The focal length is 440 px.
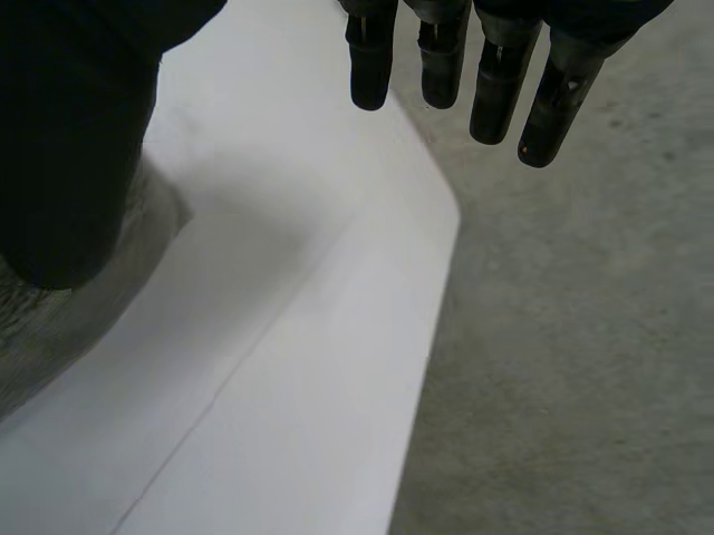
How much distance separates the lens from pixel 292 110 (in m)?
0.336

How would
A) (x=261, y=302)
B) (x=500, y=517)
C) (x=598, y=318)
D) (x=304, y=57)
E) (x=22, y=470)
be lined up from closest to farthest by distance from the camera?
(x=22, y=470) → (x=261, y=302) → (x=304, y=57) → (x=598, y=318) → (x=500, y=517)

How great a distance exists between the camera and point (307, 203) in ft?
0.994

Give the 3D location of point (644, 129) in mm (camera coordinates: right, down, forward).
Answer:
(342, -158, 512)

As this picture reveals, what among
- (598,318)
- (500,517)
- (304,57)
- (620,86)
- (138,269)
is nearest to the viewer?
(138,269)

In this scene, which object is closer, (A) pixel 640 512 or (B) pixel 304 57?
(B) pixel 304 57

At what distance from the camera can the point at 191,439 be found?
0.173 m

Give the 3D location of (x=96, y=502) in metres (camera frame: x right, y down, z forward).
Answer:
(-0.083, 0.077, 0.140)

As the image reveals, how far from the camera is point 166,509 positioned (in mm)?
156

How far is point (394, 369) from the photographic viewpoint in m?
0.309

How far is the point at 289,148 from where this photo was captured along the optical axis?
1.024 ft

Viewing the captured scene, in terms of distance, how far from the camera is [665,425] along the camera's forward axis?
0.709m

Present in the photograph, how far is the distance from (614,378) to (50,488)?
0.766m

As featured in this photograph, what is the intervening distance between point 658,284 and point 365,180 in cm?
46.8

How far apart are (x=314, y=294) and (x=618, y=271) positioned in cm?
51.6

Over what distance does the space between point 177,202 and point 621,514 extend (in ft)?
3.342

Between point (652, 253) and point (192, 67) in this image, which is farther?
point (652, 253)

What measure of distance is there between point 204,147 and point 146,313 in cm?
10.6

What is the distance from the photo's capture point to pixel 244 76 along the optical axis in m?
0.302

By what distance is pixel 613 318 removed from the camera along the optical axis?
0.644m

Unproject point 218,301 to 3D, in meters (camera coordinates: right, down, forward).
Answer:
(-0.064, 0.018, 0.210)

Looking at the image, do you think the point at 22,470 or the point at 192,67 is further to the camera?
the point at 192,67

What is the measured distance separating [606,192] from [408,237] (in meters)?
0.312
